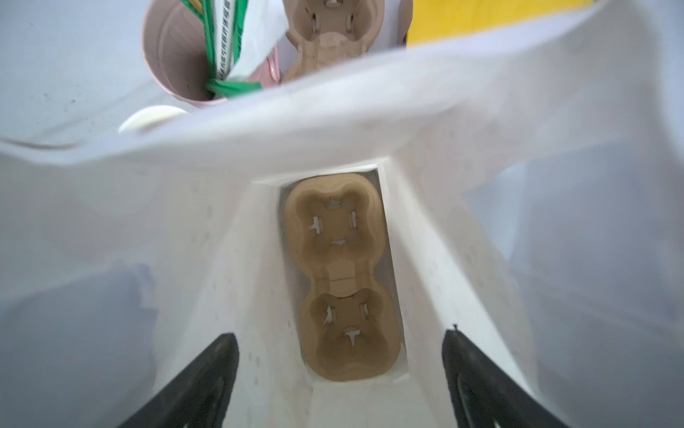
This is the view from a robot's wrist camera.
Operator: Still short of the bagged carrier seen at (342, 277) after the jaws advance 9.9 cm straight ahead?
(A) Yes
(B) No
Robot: A
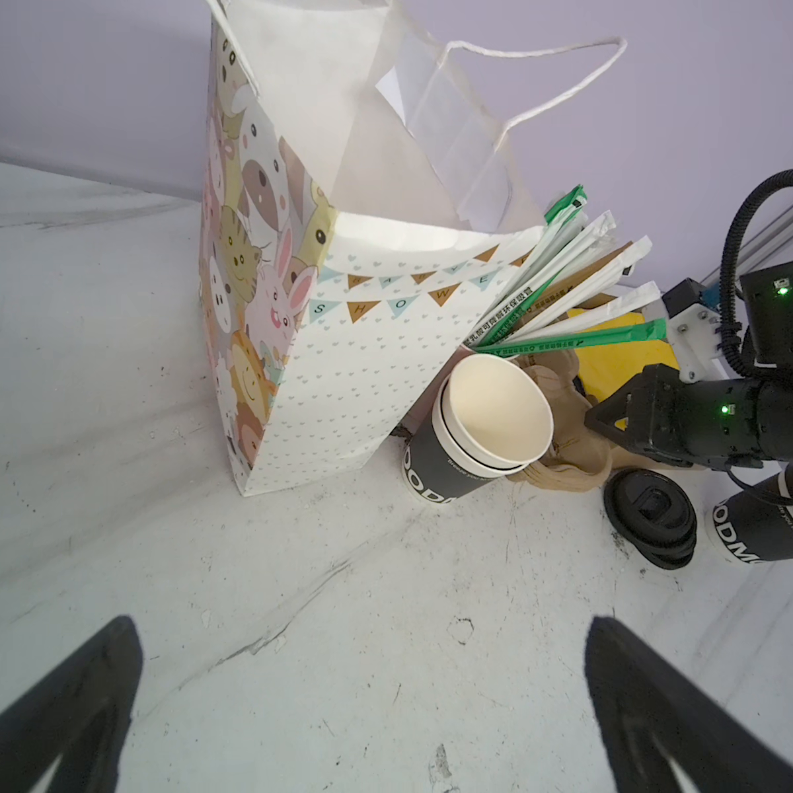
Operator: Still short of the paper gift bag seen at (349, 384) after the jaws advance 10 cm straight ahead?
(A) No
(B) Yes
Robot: B
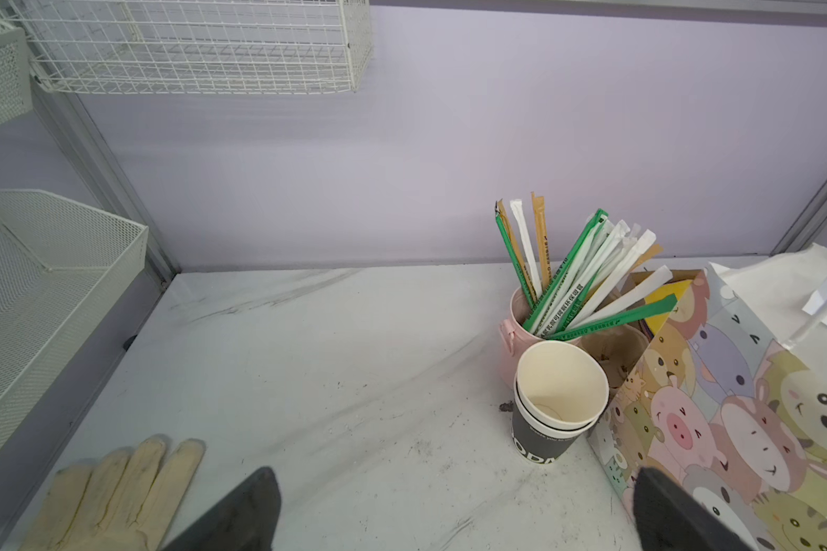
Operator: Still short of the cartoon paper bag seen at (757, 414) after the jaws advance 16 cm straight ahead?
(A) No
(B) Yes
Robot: A
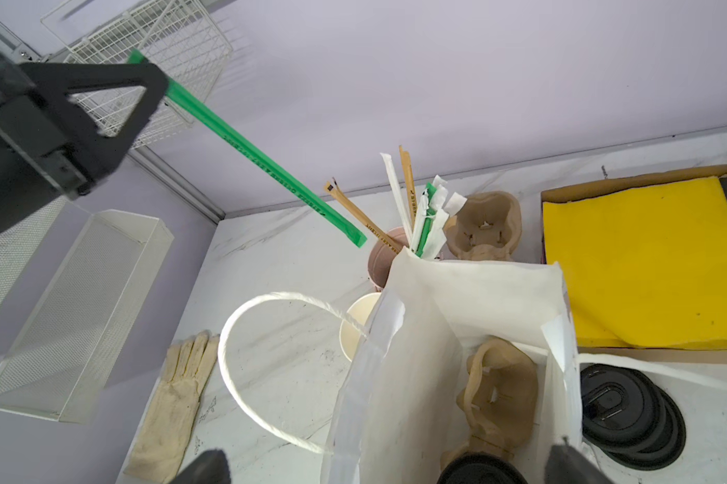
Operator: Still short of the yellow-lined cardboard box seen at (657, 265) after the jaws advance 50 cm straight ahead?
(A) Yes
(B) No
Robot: B
